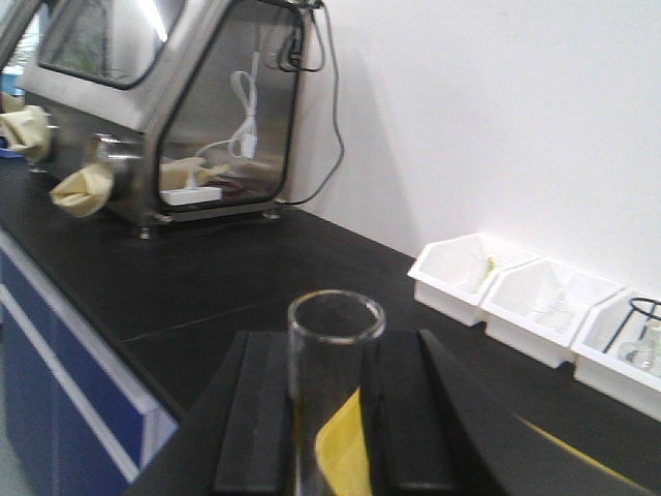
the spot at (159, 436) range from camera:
74.7 centimetres
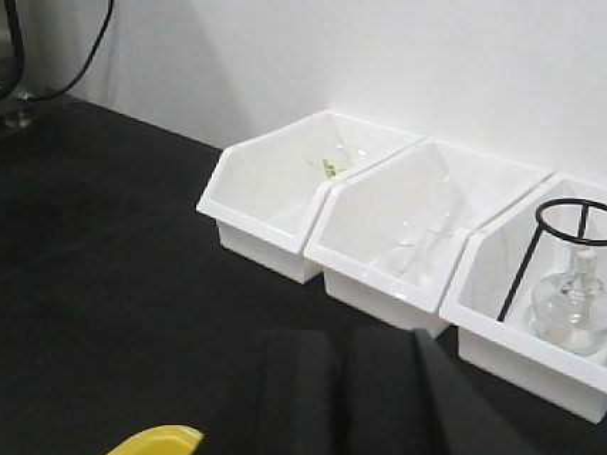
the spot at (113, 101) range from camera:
124.4 centimetres
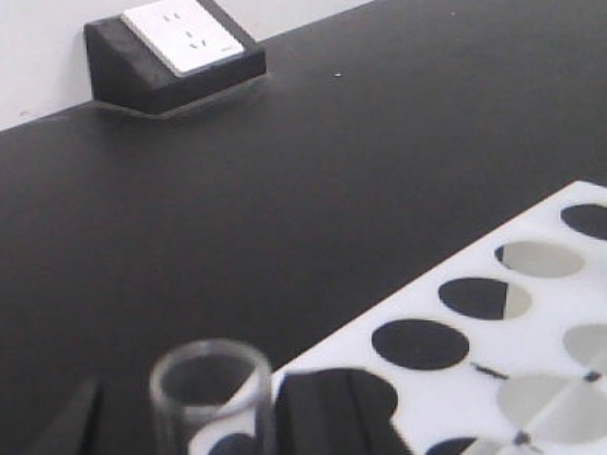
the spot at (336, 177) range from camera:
52.1 centimetres
